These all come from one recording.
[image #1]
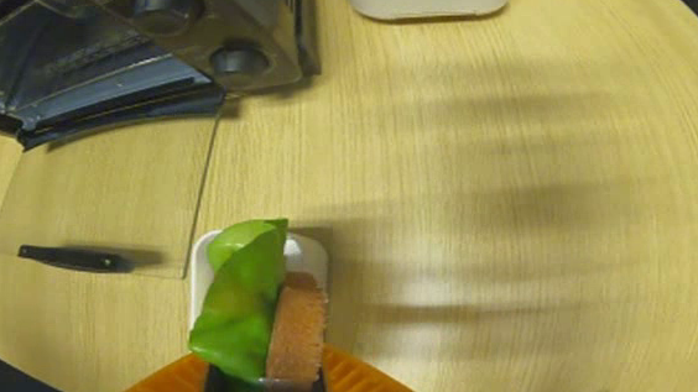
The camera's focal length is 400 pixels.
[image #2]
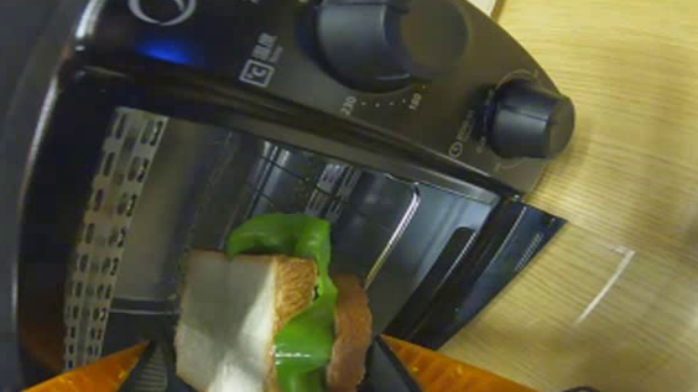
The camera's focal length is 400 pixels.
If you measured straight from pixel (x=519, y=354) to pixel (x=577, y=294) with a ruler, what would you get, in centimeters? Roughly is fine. 4
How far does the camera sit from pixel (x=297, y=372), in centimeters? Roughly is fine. 12
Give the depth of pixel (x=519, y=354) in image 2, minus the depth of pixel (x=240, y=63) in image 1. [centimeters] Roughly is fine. -8
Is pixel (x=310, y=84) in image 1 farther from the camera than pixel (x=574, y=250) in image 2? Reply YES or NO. YES
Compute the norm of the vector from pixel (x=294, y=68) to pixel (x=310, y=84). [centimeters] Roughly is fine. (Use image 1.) 4
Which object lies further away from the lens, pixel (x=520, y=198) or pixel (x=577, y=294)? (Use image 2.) pixel (x=520, y=198)
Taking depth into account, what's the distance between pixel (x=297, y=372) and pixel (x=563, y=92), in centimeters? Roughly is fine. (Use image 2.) 18
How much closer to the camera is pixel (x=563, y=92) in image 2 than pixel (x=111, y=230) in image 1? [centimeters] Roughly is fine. 13
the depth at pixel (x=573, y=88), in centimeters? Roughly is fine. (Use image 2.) 16
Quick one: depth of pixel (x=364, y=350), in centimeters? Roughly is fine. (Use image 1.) 23
